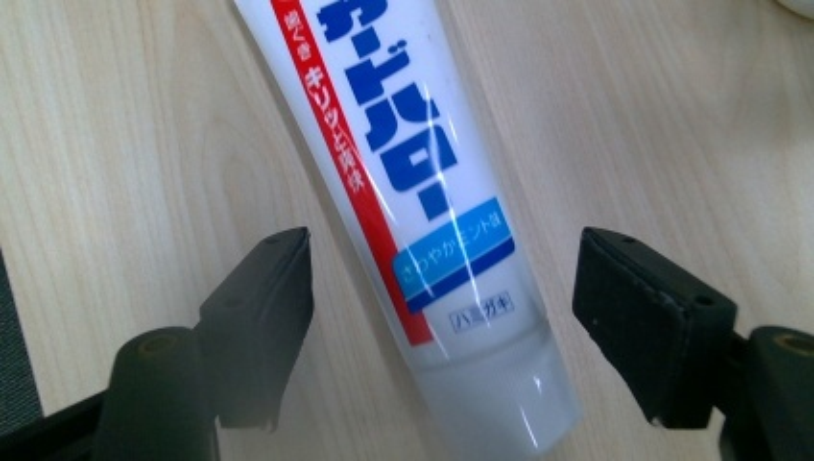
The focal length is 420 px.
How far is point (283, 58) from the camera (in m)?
0.115
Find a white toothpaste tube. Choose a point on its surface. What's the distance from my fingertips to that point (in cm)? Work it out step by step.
Where the fingertips would meet: at (439, 254), depth ≈ 11.2 cm
White toothpaste tube: at (358, 54), depth ≈ 11.0 cm
Ahead = object depth - fingertip depth = 11.0 - 11.2 = -0.2 cm
Right of the fingertips ≈ -2.2 cm
Down from the fingertips ≈ -5.3 cm
Total distance = sqrt(ahead^2 + right^2 + down^2) = sqrt((-0.2)^2 + (-2.2)^2 + (-5.3)^2) = 5.7 cm
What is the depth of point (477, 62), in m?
0.140
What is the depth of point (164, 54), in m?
0.134
